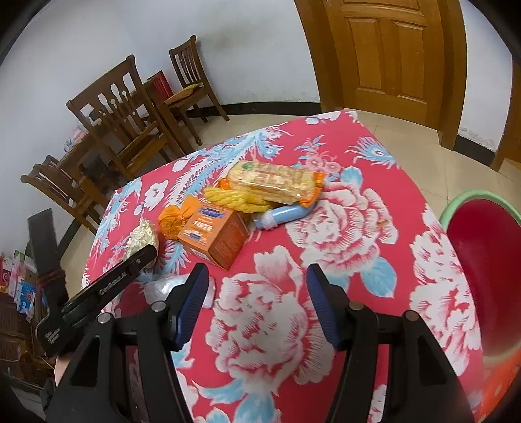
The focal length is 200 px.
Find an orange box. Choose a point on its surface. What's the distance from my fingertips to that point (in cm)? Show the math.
Where the fingertips would meet: at (260, 270), depth ≈ 12.9 cm
Orange box: at (214, 234), depth ≈ 17.3 cm
Forward = object depth - fingertip depth = 17.3 - 12.9 = 4.4 cm
Right of the fingertips ≈ -4.0 cm
Down from the fingertips ≈ -2.0 cm
Distance = sqrt(forward^2 + right^2 + down^2) = sqrt(4.4^2 + (-4.0)^2 + (-2.0)^2) = 6.3 cm
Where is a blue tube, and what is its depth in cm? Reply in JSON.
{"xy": [270, 219], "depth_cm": 20.1}
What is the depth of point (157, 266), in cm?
23.2
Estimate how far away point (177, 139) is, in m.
1.277
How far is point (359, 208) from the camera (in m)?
0.194
